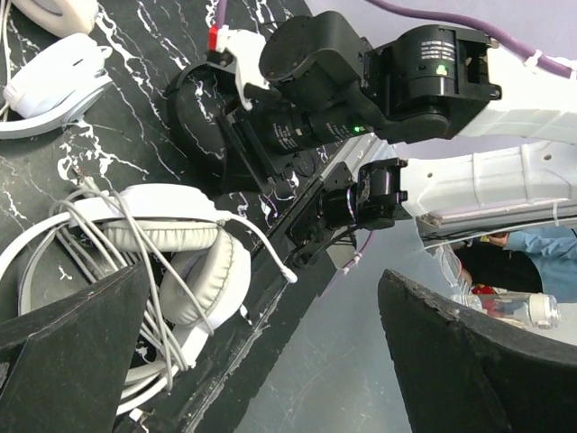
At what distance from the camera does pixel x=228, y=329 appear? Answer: 458 millimeters.
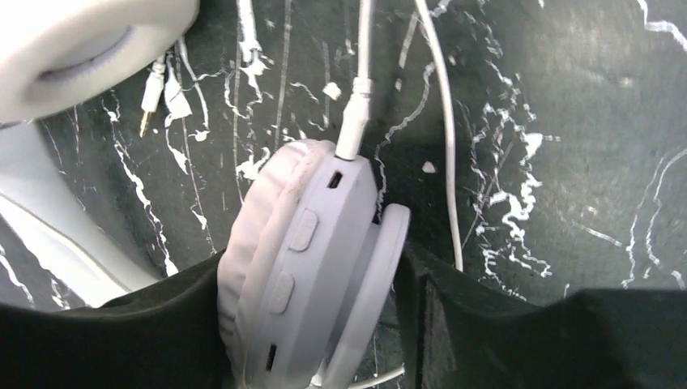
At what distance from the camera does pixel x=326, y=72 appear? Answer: 138 millimeters.
